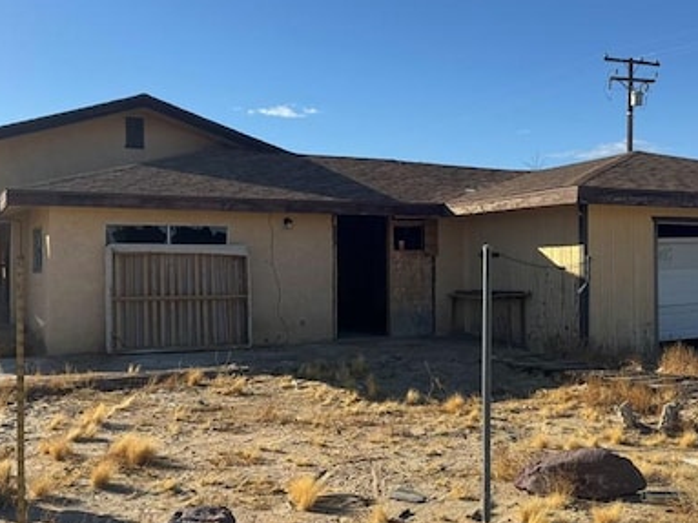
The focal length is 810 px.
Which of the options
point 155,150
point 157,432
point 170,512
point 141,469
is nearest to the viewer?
point 170,512

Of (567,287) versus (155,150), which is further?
(155,150)

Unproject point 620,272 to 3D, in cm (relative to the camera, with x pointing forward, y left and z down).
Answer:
(1432, -476, 19)

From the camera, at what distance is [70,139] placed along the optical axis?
1801cm

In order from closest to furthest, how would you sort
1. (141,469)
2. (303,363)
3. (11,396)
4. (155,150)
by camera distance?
(141,469)
(11,396)
(303,363)
(155,150)

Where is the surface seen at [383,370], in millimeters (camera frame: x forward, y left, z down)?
(12667, -538, 1711)

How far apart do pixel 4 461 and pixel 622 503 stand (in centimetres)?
520

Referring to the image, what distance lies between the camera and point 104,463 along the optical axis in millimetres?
6832

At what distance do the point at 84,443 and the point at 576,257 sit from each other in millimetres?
9107

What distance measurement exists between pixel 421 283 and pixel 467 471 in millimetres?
10039

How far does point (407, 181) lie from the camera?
18273 mm

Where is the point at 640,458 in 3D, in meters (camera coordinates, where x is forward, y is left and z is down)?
(7.72, -2.75, 1.86)

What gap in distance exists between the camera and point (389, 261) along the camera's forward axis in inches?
663

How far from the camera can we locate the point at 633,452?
7.99m

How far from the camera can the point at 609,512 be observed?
561cm

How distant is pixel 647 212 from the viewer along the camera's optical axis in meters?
14.5

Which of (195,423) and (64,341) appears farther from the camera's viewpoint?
(64,341)

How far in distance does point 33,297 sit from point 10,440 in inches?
319

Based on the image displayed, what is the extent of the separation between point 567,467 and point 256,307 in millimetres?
9621

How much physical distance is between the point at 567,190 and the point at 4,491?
33.3 ft

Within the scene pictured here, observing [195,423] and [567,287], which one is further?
[567,287]

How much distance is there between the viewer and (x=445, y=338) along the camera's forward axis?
16647 millimetres

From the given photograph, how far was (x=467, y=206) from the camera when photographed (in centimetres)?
1615
